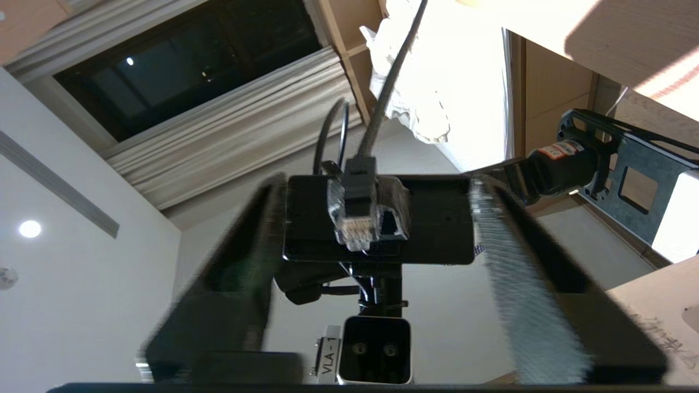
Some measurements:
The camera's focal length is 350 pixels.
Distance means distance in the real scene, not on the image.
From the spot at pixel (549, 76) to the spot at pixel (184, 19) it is 2.15 metres.
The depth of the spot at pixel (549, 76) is 1.36 metres.
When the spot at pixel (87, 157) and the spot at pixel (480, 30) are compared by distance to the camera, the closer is the spot at pixel (480, 30).
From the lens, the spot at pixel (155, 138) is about 2.41 metres away.
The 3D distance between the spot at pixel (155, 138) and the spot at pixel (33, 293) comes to 1.17 metres.
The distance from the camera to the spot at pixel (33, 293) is 1.59 metres.
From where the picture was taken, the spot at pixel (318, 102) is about 2.48 metres away.
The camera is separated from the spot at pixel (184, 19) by 2.25 metres.
